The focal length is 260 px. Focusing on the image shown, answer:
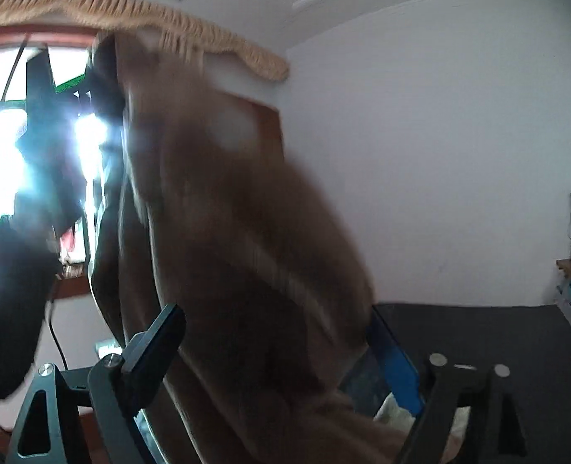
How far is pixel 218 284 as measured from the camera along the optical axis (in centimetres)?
11.4

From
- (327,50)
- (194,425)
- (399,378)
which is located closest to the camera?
(399,378)

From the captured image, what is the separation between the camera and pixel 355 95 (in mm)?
1719

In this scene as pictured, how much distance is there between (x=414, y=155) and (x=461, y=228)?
21.85 inches

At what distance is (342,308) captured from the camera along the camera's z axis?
0.348 feet

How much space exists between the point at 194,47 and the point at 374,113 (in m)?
1.507

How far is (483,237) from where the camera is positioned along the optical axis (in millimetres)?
1238

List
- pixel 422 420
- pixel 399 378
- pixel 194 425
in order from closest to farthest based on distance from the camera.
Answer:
pixel 422 420, pixel 399 378, pixel 194 425

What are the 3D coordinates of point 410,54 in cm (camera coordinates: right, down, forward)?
(89.9, -126.2, 135.1)

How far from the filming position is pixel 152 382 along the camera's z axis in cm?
7.1

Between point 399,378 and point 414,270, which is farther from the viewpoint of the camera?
point 414,270

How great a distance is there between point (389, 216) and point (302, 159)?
0.899m

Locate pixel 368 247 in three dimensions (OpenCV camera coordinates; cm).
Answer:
(60.8, 11.0, 181.9)

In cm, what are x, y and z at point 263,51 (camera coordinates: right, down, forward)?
(-18.3, -165.4, 192.9)

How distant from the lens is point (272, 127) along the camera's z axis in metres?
2.205

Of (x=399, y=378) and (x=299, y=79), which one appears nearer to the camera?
(x=399, y=378)

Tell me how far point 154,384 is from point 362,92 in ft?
6.710

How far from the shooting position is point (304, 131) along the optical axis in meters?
2.101

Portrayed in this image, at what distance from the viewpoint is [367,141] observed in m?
1.723

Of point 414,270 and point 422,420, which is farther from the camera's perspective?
point 414,270

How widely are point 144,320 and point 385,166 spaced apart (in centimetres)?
178.8

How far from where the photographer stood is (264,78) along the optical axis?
2.182 meters

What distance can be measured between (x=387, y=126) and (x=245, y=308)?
1.825 meters
